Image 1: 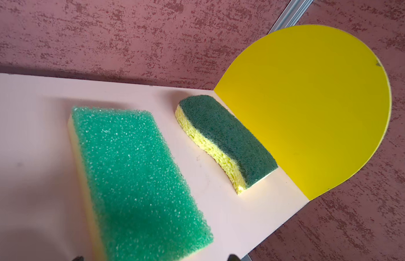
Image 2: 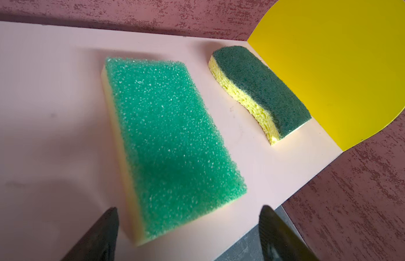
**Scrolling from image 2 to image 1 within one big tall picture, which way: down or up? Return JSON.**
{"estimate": "up"}

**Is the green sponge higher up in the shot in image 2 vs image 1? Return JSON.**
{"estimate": "yes"}

